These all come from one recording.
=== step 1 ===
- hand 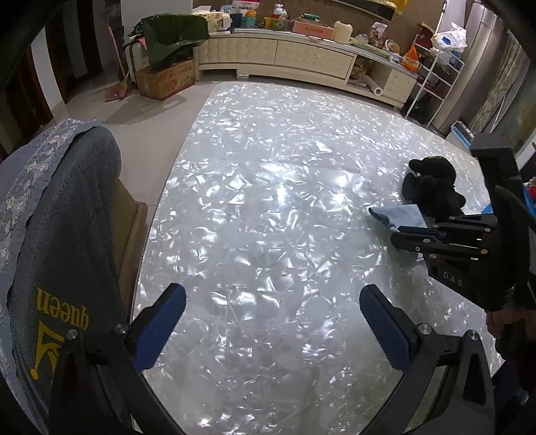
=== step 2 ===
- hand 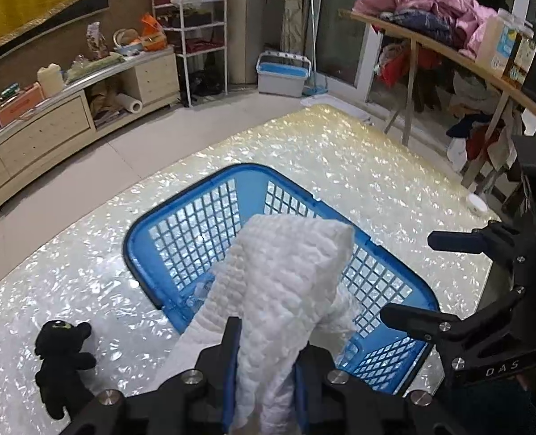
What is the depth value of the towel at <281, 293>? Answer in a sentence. The z-distance from the camera to the towel at <281, 293> is 0.089 m.
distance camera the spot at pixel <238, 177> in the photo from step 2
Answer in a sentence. The spot at pixel <238, 177> in the photo from step 2 has a depth from the camera of 0.298 m.
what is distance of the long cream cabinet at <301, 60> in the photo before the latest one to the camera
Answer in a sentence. Looking through the camera, the long cream cabinet at <301, 60> in the photo before the latest one is about 1.047 m away.
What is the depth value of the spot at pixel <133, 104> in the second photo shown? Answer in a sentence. Looking through the camera, the spot at pixel <133, 104> in the second photo shown is about 1.351 m away.
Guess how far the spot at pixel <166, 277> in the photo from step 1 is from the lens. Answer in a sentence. The spot at pixel <166, 277> in the photo from step 1 is at a depth of 0.153 m.
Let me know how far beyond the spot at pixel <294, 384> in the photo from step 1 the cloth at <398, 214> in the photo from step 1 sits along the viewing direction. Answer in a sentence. The distance from the camera to the cloth at <398, 214> in the photo from step 1 exceeds that to the spot at pixel <294, 384> in the photo from step 1 by 0.079 m.
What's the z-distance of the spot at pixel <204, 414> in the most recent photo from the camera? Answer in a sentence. The spot at pixel <204, 414> in the most recent photo lies at roughly 0.058 m from the camera.
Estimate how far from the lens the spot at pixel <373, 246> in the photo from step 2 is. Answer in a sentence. The spot at pixel <373, 246> in the photo from step 2 is at a depth of 0.235 m.
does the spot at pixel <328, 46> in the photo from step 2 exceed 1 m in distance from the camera Yep.
